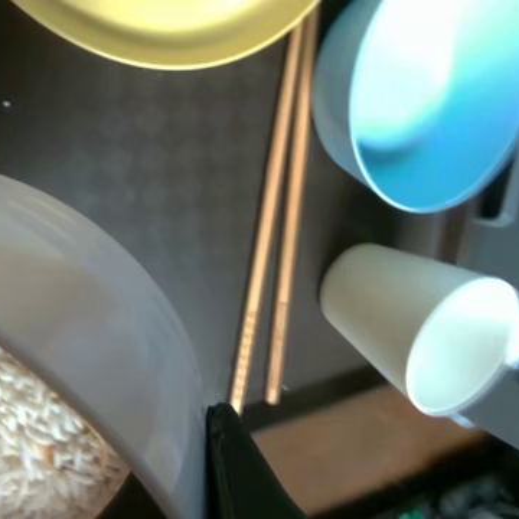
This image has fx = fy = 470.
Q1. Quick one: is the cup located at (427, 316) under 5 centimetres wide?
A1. No

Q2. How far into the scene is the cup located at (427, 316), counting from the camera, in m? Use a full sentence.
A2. From where the picture was taken, the cup located at (427, 316) is about 0.214 metres away.

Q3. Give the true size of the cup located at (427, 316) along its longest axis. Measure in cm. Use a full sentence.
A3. The estimated length of the cup located at (427, 316) is 10.2 centimetres.

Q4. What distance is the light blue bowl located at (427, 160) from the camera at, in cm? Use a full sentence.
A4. The z-distance from the camera to the light blue bowl located at (427, 160) is 26.0 centimetres.

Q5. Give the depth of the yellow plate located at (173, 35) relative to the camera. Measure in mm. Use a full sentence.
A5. The range from the camera to the yellow plate located at (173, 35) is 200 millimetres.

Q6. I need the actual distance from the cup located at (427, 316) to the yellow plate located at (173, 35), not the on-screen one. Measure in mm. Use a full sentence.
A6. Taking depth into account, the cup located at (427, 316) and the yellow plate located at (173, 35) are 169 millimetres apart.

